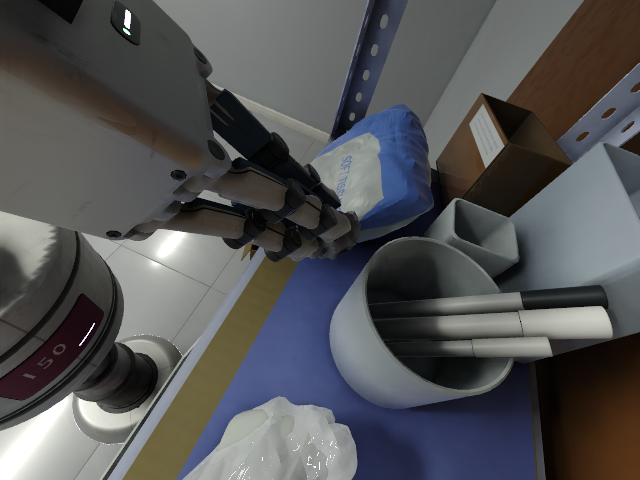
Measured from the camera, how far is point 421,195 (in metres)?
0.263

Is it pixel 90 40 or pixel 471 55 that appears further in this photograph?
pixel 471 55

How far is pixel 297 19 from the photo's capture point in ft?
6.725

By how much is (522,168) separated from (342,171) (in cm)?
18.6

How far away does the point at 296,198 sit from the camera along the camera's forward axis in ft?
0.453

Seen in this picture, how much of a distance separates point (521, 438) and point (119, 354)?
0.935 meters

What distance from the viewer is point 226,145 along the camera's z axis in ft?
7.883

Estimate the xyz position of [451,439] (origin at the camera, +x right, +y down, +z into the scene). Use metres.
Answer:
(0.104, 0.158, 0.227)

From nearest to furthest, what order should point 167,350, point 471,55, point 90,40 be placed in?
point 90,40, point 167,350, point 471,55

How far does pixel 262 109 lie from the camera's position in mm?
2683

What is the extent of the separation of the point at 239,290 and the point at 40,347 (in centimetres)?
33.4

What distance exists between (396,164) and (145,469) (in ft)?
0.999

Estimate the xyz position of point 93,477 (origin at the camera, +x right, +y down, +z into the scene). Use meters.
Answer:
(-0.913, 0.957, 1.155)

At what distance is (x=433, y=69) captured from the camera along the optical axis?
1.975 meters

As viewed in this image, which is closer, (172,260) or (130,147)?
(130,147)

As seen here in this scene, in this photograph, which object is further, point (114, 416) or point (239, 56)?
point (239, 56)

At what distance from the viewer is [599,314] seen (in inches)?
6.22

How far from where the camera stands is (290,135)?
2.661 m

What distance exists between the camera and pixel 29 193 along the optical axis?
0.076 m

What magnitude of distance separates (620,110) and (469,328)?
32.2 cm

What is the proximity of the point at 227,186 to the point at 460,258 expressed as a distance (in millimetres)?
186

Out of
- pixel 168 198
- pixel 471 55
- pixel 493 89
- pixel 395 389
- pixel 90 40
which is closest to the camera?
pixel 90 40

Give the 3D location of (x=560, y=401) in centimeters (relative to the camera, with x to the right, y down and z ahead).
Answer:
(23.7, 15.9, 28.2)
